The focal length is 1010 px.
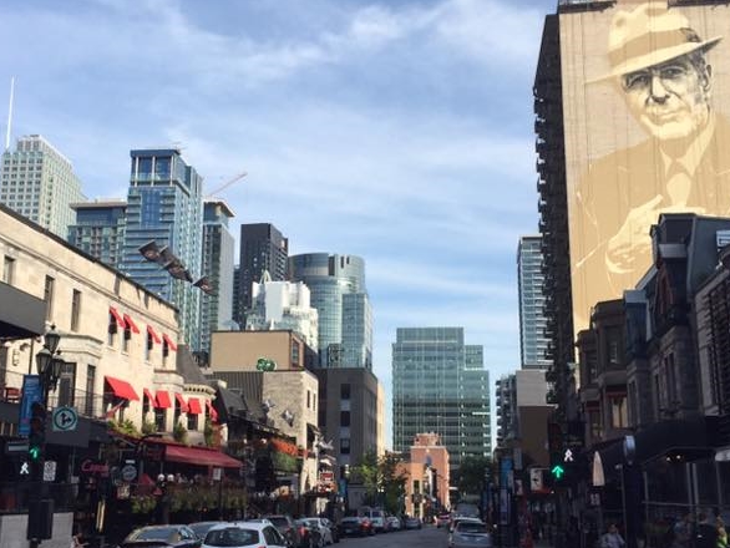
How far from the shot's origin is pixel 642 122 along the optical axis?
76985 mm

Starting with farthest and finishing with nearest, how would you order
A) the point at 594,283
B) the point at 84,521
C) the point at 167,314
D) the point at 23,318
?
the point at 594,283 > the point at 167,314 > the point at 84,521 > the point at 23,318

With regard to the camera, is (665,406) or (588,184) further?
(588,184)

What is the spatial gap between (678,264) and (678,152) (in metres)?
39.9

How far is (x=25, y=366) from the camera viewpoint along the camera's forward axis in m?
36.2

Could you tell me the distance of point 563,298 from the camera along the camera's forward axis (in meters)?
79.4

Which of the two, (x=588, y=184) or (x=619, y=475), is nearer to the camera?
(x=619, y=475)

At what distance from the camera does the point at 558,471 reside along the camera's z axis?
27.4 m

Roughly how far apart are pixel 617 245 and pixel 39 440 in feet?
187

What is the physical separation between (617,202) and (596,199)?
1571 millimetres

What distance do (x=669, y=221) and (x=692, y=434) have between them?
1237 cm

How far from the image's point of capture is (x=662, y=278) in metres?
40.8

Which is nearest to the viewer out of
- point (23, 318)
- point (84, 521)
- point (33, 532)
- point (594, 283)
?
point (33, 532)

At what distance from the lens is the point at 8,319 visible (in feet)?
97.0

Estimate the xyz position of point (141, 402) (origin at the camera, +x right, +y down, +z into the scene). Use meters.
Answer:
(-10.28, 5.91, 46.22)

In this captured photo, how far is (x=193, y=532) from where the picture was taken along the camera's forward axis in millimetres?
29148

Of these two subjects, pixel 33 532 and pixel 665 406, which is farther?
pixel 665 406

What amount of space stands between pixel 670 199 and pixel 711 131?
666 centimetres

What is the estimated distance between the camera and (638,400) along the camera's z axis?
4551 centimetres

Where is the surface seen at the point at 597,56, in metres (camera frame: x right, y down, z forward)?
(17.96, -16.84, 77.79)

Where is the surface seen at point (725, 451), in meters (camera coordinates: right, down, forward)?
(10.59, 5.20, 30.31)

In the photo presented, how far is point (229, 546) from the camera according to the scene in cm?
2217

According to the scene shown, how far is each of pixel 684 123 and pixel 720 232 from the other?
41682 millimetres
